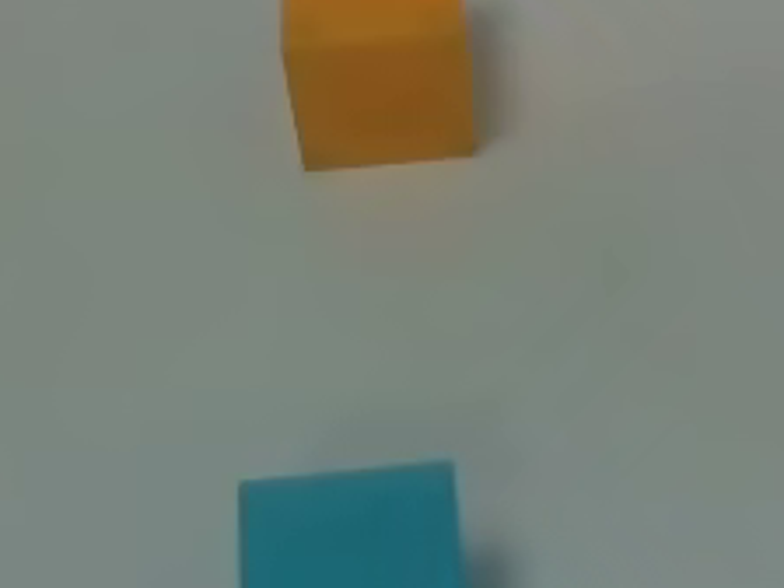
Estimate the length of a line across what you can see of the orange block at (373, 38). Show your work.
Actual size ≈ 4.0 cm
Endpoints: (283, 47), (468, 30)
Size in the image = √((468 − 283)² + (47 − 30)²) = 186 px
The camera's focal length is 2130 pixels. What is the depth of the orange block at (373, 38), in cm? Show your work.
Distance = focal length × actual size / size in the image = 2130 × 4.0 / 186 = 45.8 cm
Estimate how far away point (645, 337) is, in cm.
45.0
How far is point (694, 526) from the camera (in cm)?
41.9
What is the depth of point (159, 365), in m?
0.466
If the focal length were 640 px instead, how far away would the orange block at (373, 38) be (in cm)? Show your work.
Distance = focal length × actual size / size in the image = 640 × 4.0 / 186 = 13.8 cm
